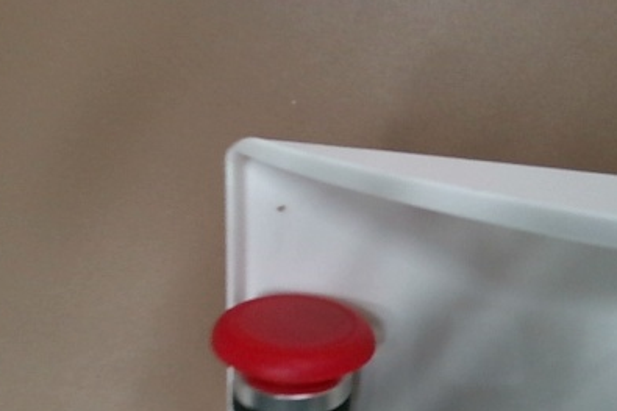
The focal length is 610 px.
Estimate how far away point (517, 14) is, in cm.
25.2
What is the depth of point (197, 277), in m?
0.321
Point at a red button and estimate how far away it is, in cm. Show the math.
Pixel: (291, 343)
Endpoints: (213, 343), (374, 343)
Size in the image = 374 − 213 = 161 px
Real size ≈ 4.5 cm
Distance from the camera = focal length × real size ÷ size in the image = 610 × 4.5 ÷ 161 = 17.0 cm
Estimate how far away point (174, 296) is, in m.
0.327
